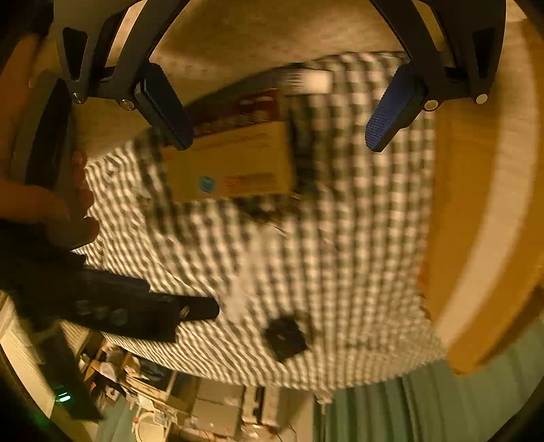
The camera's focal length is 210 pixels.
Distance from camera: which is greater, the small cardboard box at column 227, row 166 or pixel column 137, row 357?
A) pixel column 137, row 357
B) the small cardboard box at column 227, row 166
A)
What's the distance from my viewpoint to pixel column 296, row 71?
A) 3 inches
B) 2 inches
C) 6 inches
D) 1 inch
C)
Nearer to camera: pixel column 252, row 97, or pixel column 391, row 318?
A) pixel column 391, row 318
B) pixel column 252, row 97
B)
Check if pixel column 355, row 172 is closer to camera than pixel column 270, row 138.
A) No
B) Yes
A)
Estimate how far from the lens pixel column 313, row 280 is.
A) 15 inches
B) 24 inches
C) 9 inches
C)
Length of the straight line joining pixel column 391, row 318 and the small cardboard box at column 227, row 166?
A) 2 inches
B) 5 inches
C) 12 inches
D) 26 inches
C)
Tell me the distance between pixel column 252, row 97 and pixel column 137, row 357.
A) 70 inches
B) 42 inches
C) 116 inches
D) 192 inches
A)
